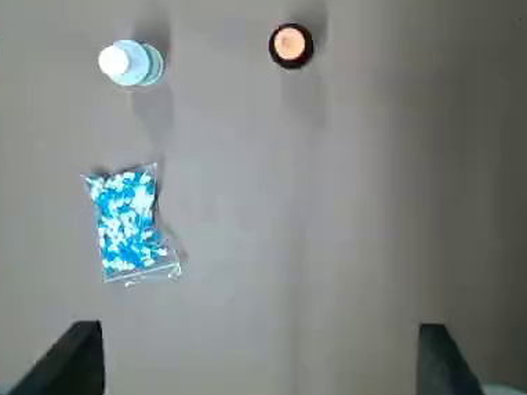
Query: How much lateral travel brings the tool tip in line with the white bottle @ (128, 61)?
[1] 15.8 cm right
[2] 15.8 cm left
Result: 2
Query: Should the gripper go up or down in the onboard camera view so it's aimed squarely at the white bottle @ (128, 61)?
[1] up
[2] down
Result: 1
Query: Along the line the hand is pointing, how far ahead of the fingertips does the white bottle @ (128, 61) lie?
[1] 38.0 cm
[2] 20.2 cm
[3] 10.7 cm
[4] 5.7 cm
Result: 1
